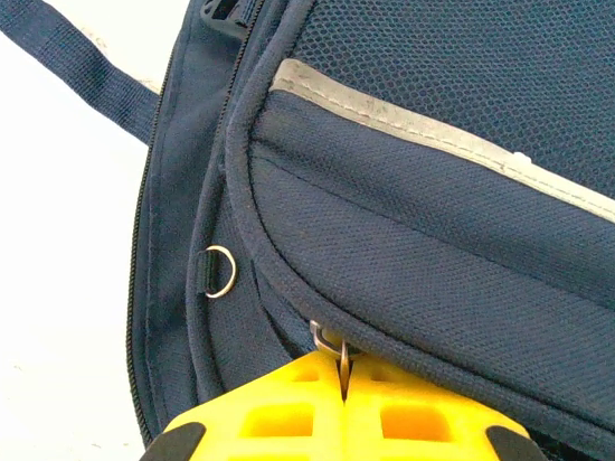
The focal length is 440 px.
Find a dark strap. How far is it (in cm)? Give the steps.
Pixel: (63, 54)
Edge pixels: (54, 73), (85, 37)
Size in the image = sqrt((85 - 54)^2 + (73 - 37)^2) = 48 px
True size ≈ 2.4 cm
Distance = focal length * true size / size in the image = 440 * 2.4 / 48 = 22.0 cm
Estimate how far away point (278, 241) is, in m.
0.088
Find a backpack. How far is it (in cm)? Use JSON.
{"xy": [488, 278], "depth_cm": 8.8}
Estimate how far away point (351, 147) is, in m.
0.092
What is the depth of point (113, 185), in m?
0.206
